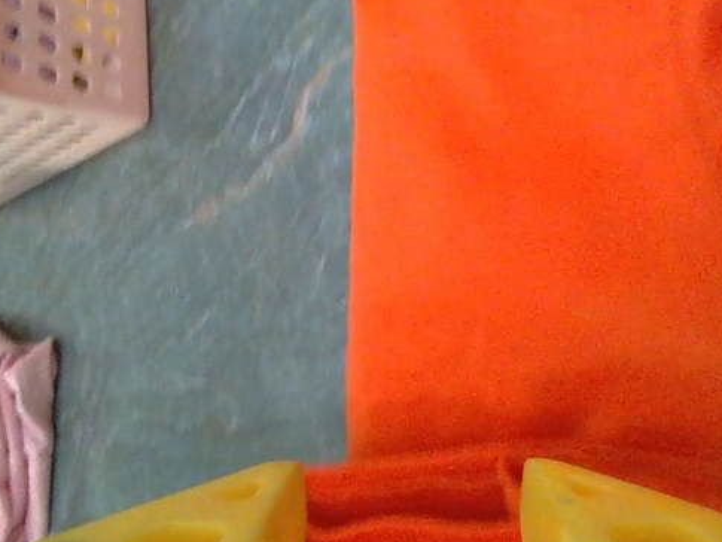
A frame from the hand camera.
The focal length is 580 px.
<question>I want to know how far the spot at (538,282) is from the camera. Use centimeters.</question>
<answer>15.2</answer>
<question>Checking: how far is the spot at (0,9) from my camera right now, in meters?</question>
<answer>0.265</answer>
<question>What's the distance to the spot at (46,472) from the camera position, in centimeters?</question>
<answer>40.5</answer>
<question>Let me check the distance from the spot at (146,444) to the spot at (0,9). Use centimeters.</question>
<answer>22.1</answer>
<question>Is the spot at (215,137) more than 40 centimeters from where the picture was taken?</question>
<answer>No.</answer>
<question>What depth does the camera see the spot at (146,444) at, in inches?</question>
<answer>12.8</answer>
